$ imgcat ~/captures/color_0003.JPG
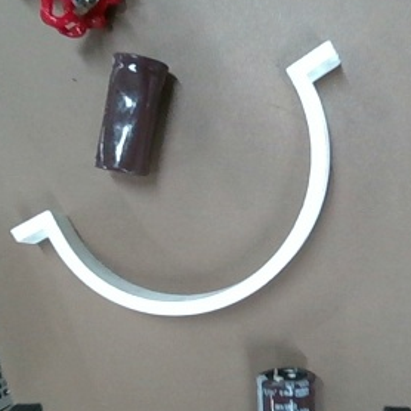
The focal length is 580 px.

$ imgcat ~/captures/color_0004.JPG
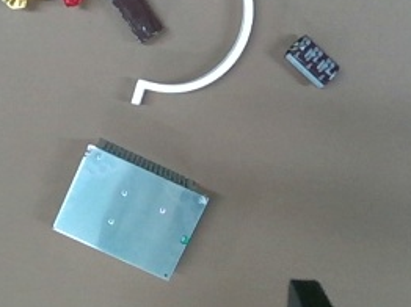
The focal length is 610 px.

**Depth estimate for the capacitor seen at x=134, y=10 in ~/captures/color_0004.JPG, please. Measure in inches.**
23.3 inches.

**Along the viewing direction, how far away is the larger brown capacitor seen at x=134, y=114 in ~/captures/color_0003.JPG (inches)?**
11.8 inches.

